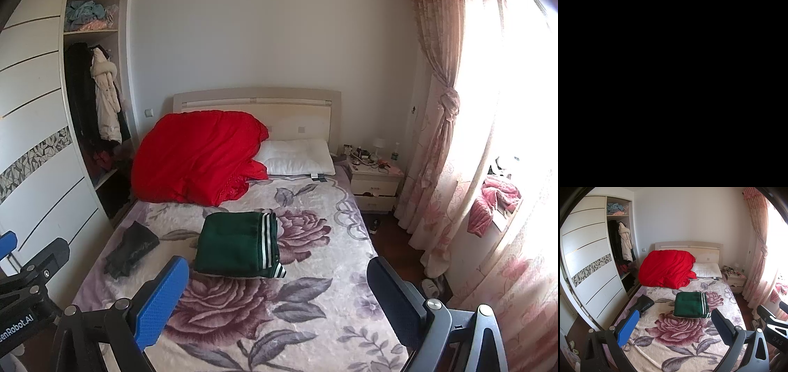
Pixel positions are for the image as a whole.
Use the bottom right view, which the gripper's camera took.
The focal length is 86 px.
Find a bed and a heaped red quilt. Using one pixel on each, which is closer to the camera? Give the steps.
Bed: pixel (728, 300), depth ≈ 69.0 cm
Heaped red quilt: pixel (665, 267), depth ≈ 95.6 cm
Comparison: 69.0 < 95.6
Closer: bed
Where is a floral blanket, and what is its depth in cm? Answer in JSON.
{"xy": [674, 330], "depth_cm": 50.0}
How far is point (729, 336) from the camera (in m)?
0.06
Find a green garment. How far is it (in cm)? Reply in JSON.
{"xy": [691, 305], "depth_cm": 56.2}
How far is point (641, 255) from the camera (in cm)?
145.6
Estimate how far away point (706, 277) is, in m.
1.05
